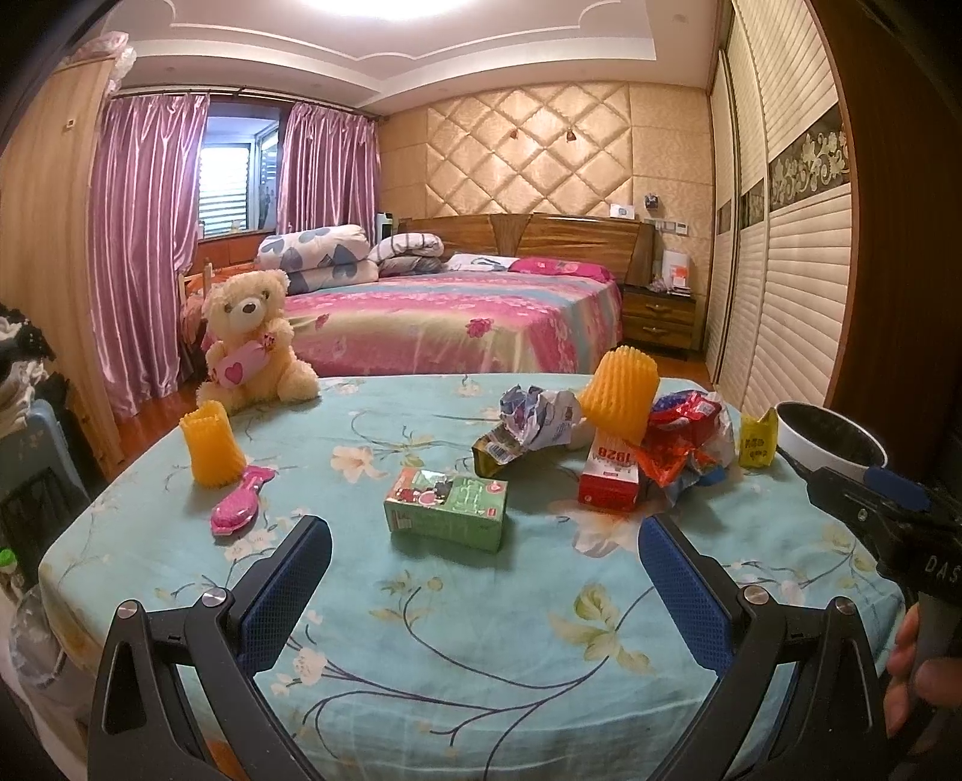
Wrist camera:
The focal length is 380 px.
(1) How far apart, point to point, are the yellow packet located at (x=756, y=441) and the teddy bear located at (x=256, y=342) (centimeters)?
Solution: 73.8
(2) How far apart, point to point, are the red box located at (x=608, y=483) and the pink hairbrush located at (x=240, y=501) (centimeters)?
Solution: 37.1
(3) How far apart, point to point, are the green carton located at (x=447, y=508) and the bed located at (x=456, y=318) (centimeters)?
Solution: 63.6
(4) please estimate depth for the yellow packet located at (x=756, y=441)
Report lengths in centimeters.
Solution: 38.2
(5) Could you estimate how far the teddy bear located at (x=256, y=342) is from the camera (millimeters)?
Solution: 526
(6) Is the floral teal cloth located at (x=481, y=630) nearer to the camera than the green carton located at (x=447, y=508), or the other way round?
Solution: floral teal cloth
